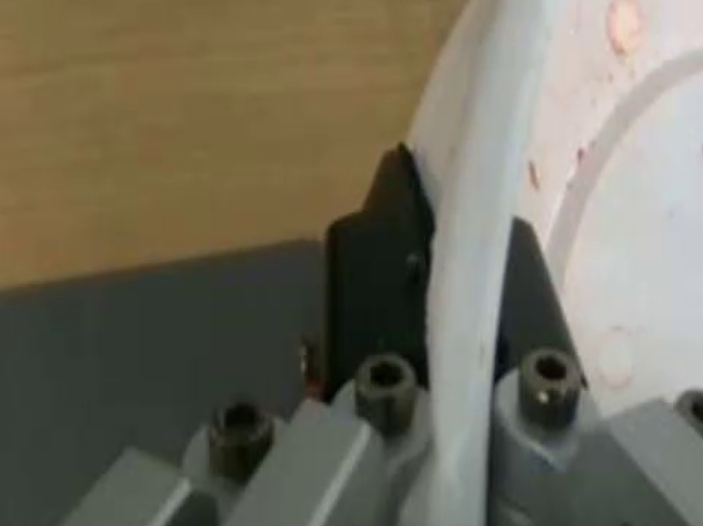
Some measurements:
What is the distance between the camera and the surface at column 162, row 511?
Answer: 8.5 cm.
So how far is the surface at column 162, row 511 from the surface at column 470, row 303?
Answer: 4.5 cm.
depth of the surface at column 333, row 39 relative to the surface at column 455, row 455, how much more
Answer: 42.8 cm.
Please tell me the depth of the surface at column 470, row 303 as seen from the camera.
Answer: 10.2 cm.
